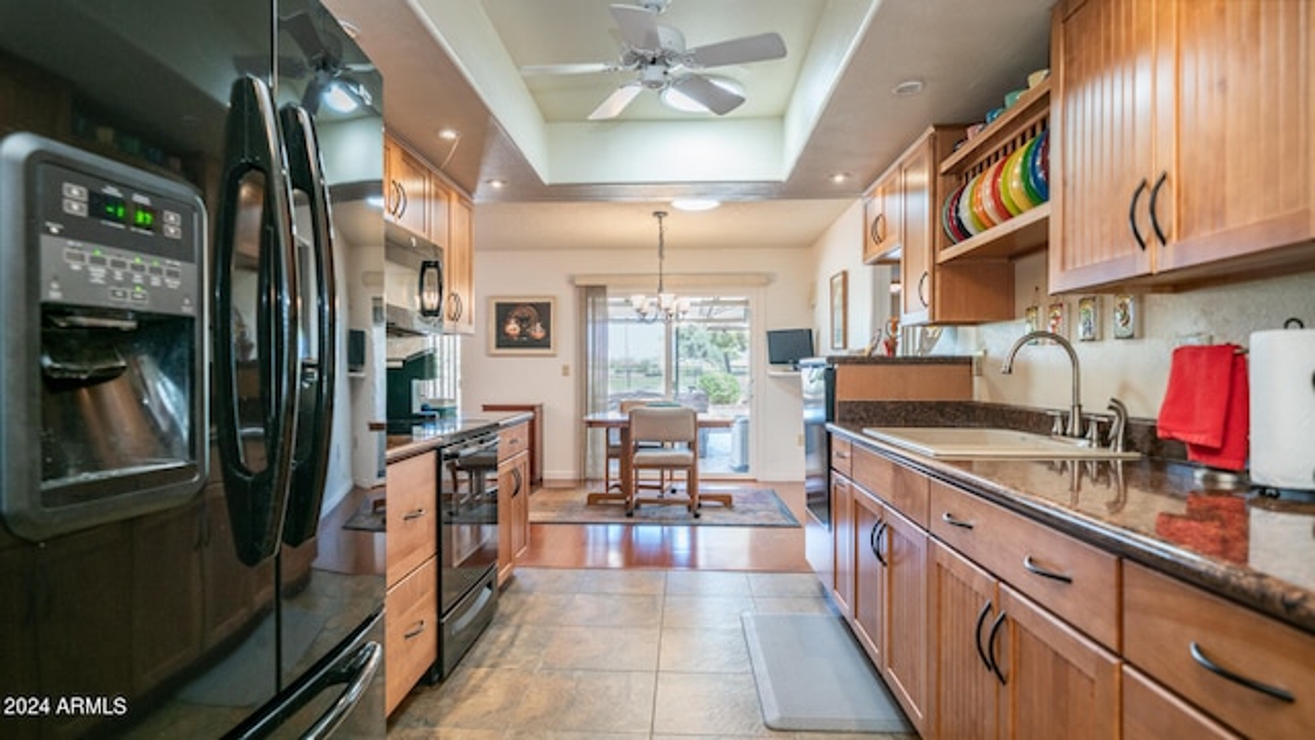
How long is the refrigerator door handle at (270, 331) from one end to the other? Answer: I make the refrigerator door handle at (270, 331) about 69.5 cm.
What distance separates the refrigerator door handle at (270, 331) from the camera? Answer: It's roughly 102.2 cm from the lens.
